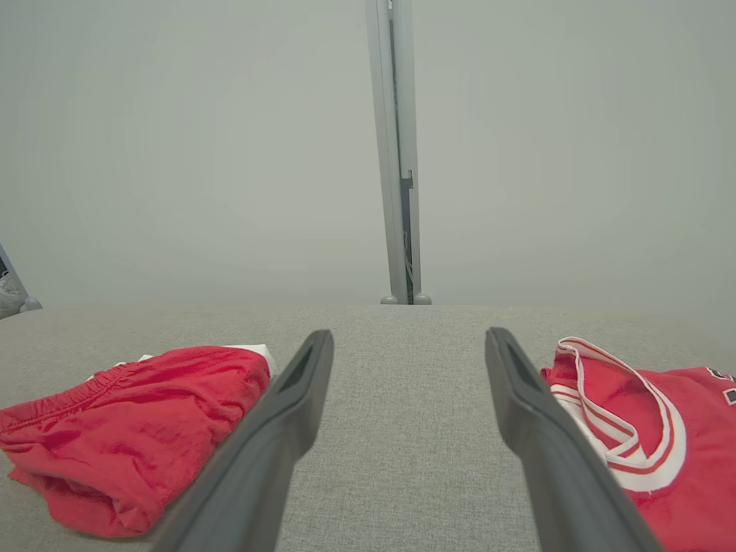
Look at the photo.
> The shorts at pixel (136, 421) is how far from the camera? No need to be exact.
0.28 m.
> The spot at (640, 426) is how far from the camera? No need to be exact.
0.25 m.
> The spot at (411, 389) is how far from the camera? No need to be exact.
0.35 m.
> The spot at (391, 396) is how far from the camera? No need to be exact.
0.34 m.
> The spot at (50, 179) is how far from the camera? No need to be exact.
0.90 m.
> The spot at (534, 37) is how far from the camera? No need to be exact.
0.62 m.
